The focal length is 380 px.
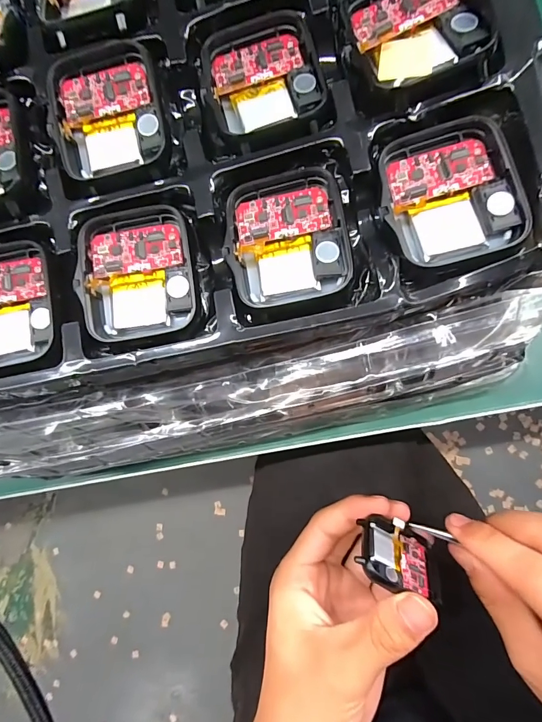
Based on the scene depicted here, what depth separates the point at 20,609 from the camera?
0.93 meters

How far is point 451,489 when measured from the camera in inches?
14.19

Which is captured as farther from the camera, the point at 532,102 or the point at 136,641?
the point at 136,641

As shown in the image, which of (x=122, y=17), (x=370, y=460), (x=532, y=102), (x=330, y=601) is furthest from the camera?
(x=370, y=460)

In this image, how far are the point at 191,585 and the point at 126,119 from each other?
39.16 inches

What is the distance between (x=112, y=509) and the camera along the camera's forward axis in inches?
37.05

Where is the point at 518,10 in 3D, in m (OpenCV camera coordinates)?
(0.071, -0.102, 0.110)

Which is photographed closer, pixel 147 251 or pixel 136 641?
pixel 147 251

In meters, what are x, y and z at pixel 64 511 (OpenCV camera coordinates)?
(-0.521, 0.381, 0.956)

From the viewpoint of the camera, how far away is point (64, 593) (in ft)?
3.05

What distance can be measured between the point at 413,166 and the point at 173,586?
102.9cm

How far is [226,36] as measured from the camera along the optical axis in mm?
129

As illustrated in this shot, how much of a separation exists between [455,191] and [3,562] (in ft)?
4.07

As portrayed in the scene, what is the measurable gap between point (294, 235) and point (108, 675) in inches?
45.38

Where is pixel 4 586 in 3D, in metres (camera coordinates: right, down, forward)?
(-0.660, 0.560, 0.938)

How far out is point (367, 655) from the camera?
179 mm

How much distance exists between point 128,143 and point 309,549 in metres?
0.22

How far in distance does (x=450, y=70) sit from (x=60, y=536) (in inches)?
45.32

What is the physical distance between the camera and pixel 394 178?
118 mm

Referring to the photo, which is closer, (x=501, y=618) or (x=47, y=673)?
(x=501, y=618)

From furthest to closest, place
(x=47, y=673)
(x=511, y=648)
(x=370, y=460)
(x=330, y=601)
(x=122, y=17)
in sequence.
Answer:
(x=47, y=673) → (x=370, y=460) → (x=330, y=601) → (x=511, y=648) → (x=122, y=17)

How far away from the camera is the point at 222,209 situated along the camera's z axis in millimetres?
123

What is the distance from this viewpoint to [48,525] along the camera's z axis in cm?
95.5
